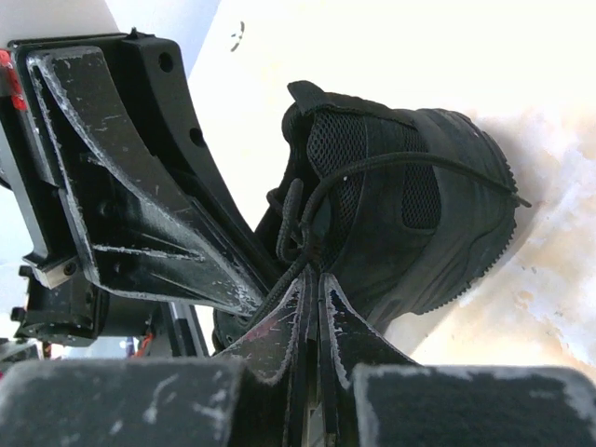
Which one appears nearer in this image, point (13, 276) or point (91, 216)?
point (91, 216)

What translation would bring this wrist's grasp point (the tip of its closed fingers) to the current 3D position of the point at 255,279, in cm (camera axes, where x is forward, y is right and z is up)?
(1.3, -2.4, -0.1)

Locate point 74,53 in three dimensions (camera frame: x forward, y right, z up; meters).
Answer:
(0.140, -0.074, 0.057)

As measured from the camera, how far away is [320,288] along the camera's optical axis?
0.408 ft

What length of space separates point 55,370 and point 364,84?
0.987 feet

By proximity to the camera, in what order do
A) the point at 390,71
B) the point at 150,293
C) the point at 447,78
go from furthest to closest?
1. the point at 390,71
2. the point at 447,78
3. the point at 150,293

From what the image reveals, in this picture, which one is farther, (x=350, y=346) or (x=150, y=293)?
(x=150, y=293)

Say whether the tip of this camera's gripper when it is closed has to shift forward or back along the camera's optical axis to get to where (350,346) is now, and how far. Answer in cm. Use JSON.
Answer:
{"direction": "back", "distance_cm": 6.8}

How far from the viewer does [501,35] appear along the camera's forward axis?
0.712 feet

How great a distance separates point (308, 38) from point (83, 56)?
275 mm

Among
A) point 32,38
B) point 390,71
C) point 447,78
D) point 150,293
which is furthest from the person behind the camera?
point 390,71

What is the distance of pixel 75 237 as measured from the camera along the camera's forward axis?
0.553ft

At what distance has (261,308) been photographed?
0.479 feet

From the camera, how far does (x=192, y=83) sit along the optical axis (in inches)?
23.93

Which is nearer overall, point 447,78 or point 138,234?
point 138,234

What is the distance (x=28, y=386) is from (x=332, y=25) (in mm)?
370

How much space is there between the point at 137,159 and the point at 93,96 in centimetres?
2.5

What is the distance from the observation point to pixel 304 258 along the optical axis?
15.2 cm

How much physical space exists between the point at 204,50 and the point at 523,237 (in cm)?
54.0

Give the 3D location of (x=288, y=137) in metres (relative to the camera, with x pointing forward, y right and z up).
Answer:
(0.166, -0.004, 0.035)

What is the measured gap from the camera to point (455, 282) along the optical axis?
0.197m

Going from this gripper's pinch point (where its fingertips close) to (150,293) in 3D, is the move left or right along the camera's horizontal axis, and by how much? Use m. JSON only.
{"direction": "left", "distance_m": 0.071}

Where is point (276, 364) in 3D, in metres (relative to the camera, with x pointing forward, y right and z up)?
(0.070, -0.004, -0.024)

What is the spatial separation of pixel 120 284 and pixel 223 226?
5.4 cm

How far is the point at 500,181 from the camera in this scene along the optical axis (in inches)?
6.79

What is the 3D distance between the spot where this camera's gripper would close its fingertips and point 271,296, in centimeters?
1.8

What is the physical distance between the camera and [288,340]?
3.37 inches
